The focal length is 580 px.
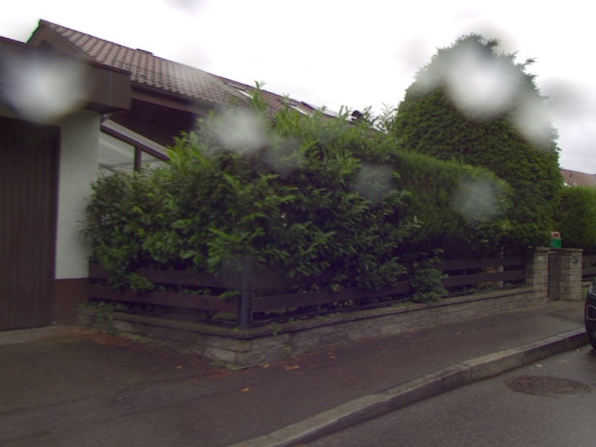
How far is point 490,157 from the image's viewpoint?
9144mm

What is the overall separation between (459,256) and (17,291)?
6.07 metres

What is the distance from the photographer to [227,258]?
18.7ft

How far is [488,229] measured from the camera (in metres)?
8.62

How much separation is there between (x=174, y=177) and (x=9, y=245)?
2073mm

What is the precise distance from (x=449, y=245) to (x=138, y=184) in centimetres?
439

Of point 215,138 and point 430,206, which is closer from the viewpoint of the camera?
point 215,138

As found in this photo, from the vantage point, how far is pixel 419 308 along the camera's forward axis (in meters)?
7.71

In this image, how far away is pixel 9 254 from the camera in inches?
256

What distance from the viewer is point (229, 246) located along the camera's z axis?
19.0 ft

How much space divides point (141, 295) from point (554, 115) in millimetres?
8152

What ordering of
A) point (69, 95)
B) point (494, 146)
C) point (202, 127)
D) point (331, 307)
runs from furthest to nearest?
point (494, 146)
point (331, 307)
point (69, 95)
point (202, 127)

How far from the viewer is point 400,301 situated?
7598mm

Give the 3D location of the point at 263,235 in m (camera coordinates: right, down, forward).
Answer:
(-0.35, 0.12, 6.00)

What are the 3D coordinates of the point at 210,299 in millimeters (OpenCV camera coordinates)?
(-903, 760, 6069)

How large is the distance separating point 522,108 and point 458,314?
3516mm

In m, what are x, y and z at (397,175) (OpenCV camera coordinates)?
(1.25, -0.58, 7.25)

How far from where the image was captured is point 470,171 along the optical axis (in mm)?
8289

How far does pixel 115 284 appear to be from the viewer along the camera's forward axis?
6793 millimetres

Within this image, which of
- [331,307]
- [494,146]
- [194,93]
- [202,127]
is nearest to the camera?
[202,127]

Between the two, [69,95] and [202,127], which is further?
[69,95]

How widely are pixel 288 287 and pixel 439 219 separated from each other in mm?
2337

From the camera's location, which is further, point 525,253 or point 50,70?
point 525,253
